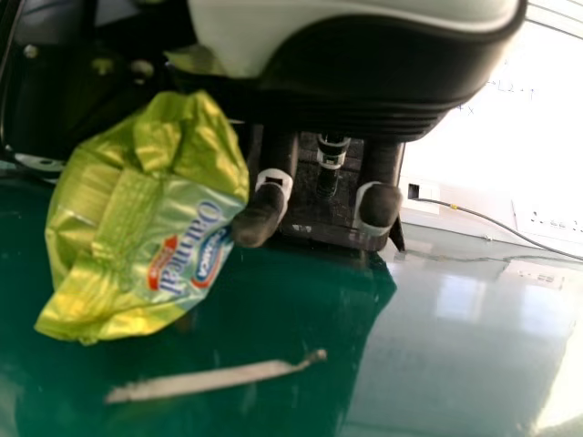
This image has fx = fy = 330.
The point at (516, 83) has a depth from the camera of 71.0 centimeters.
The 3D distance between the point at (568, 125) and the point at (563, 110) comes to 4.0 centimeters.
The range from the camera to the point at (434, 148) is 76.2 centimeters.
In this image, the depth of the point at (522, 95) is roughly 70.5 centimeters.
